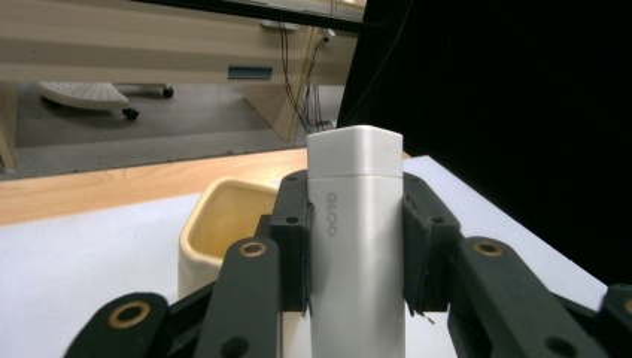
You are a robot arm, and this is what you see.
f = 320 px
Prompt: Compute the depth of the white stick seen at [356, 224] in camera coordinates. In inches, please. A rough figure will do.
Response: Approx. 3 in.

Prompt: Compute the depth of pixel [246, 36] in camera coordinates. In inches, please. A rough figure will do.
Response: Approx. 53 in.

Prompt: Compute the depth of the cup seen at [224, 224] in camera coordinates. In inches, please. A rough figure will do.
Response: Approx. 10 in.

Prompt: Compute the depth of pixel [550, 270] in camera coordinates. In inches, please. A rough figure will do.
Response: Approx. 16 in.

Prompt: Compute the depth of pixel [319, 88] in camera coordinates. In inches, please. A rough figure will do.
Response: Approx. 70 in.

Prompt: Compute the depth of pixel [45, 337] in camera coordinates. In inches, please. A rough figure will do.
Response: Approx. 9 in.

